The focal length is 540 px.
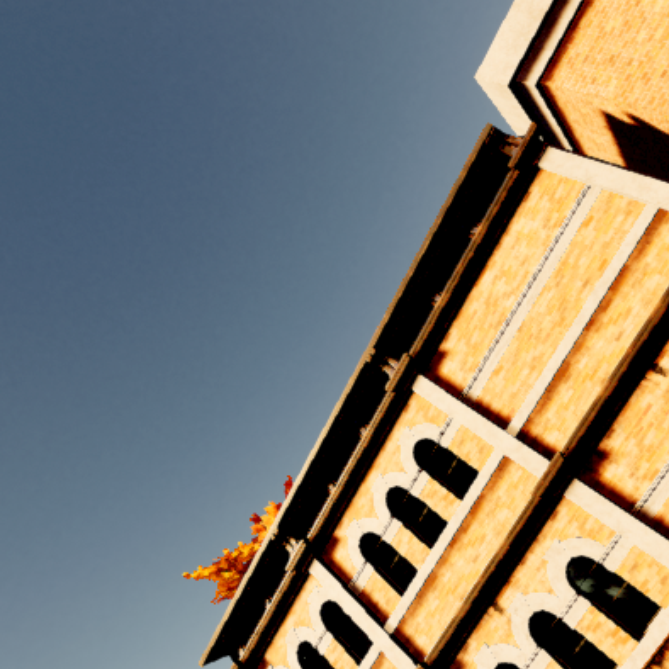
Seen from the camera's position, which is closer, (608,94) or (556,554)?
(556,554)

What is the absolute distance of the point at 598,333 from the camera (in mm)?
7688

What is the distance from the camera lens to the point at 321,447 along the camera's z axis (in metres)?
9.82

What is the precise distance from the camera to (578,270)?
26.2 feet

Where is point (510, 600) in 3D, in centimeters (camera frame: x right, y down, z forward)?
(259, 391, 786)

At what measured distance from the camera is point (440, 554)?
848 centimetres

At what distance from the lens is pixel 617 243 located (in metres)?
7.72

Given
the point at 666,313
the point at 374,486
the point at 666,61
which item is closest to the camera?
the point at 666,313

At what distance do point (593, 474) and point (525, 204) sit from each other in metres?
4.15

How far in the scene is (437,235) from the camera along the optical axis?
9078mm

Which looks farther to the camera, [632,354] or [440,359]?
[440,359]

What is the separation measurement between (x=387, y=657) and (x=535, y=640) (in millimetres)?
2429

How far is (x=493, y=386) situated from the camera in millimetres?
8456

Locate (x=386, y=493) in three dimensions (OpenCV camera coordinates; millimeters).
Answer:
(909, 2748, 9250)

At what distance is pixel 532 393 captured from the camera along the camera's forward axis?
8.02 meters

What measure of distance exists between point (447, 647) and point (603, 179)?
7.33m

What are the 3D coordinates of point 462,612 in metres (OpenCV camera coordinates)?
(1.95, 4.19, 8.06)

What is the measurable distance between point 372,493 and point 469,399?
2423mm

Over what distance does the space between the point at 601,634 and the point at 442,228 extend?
248 inches

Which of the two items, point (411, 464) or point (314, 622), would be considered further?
point (314, 622)

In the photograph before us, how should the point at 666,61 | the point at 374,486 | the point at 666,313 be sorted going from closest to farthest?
the point at 666,313 → the point at 666,61 → the point at 374,486

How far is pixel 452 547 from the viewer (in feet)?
27.8

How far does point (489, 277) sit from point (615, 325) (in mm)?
1986
